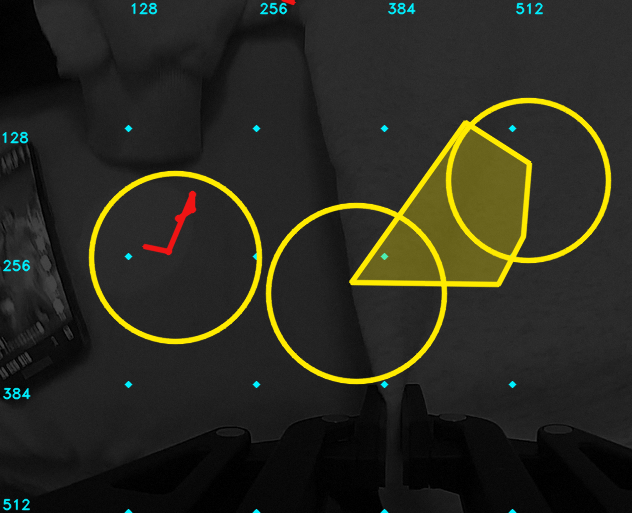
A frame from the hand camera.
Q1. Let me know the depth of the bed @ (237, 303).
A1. 0.252 m.

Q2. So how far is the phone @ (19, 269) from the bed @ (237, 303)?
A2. 0.137 m.

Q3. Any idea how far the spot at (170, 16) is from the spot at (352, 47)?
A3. 0.110 m.

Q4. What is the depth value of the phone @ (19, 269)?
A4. 0.248 m.

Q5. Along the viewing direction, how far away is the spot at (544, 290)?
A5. 0.202 m.

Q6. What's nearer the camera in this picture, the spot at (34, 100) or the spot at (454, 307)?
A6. The spot at (454, 307).

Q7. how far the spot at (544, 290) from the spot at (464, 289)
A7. 0.039 m.

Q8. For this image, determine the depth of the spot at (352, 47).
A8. 0.261 m.

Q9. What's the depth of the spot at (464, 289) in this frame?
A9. 0.203 m.

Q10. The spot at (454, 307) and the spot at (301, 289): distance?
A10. 0.087 m.

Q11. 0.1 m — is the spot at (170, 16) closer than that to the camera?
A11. Nope.

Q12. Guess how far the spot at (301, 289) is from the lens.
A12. 0.255 m.

